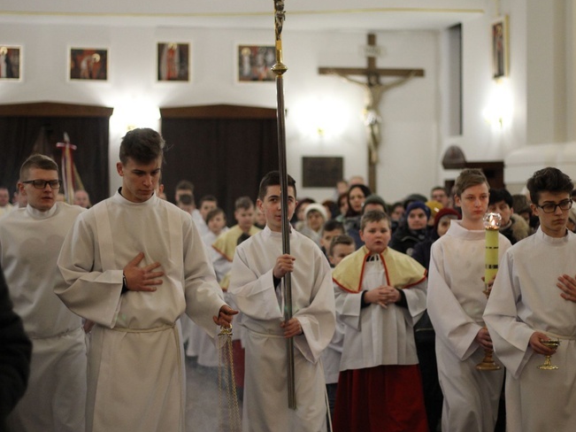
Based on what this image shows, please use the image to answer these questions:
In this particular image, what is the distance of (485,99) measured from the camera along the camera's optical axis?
15.6m

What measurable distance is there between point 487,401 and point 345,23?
1311 cm

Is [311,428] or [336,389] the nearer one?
[311,428]

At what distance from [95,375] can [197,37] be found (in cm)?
1424

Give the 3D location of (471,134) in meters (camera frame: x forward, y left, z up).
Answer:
(16.48, -3.73, 1.67)

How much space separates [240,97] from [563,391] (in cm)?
1392

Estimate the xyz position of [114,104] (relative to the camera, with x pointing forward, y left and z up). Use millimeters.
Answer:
(17573, 3736, 2412)

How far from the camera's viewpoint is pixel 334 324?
5.27 meters

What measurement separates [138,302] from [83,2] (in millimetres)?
13482

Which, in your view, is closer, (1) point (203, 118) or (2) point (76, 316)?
(2) point (76, 316)

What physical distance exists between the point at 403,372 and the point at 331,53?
1306 cm

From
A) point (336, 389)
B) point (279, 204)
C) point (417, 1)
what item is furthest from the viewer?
point (417, 1)

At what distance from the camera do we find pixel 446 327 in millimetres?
5376

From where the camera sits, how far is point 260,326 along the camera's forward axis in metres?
5.25

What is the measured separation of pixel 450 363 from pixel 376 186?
508 inches

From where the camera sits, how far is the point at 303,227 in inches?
402

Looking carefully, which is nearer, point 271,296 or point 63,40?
point 271,296

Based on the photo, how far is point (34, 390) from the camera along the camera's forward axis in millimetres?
5188

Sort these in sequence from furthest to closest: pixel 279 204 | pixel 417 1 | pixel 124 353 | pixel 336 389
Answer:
pixel 417 1, pixel 336 389, pixel 279 204, pixel 124 353

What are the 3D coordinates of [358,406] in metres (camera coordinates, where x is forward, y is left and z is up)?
(5.97, -0.52, -1.40)

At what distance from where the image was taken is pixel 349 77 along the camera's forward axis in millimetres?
18038

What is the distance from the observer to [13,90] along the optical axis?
1749 centimetres

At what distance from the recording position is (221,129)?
17827 mm
